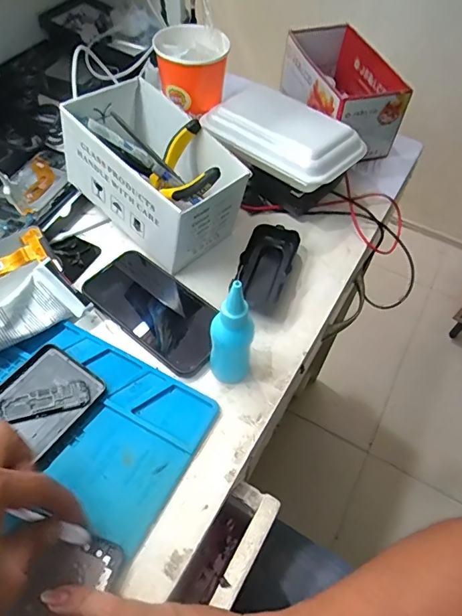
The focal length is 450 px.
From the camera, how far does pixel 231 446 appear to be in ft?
1.241

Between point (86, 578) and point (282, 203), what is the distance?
416mm

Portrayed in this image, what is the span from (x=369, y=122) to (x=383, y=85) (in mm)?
80

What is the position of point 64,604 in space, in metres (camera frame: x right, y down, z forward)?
(-0.108, 0.192, 0.294)

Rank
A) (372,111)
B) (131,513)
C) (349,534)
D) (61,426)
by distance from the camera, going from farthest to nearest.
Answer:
(349,534) → (372,111) → (61,426) → (131,513)

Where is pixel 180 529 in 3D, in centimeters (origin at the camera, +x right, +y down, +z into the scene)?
(-3.8, 16.7, 34.1)

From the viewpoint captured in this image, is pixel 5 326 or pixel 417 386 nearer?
pixel 5 326

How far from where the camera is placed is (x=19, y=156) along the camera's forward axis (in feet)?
1.759

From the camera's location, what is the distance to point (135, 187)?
42.5cm

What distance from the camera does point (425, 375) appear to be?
4.282ft

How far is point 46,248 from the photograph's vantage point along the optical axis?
45.5 cm

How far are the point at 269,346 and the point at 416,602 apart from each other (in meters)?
0.226

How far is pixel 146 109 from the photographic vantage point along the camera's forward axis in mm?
509

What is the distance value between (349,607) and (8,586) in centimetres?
22.5

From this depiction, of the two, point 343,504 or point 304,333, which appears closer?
point 304,333

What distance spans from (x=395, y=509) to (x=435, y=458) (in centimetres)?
27.4

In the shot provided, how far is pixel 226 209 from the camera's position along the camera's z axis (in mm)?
463

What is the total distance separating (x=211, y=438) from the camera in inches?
14.94

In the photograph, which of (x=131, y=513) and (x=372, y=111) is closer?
(x=131, y=513)

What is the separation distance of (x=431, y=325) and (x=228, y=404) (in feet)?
3.655

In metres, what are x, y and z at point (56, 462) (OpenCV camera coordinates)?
(-0.139, 0.123, 0.361)

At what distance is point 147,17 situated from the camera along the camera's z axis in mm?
705

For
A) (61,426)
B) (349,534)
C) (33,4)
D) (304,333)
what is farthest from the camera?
(349,534)
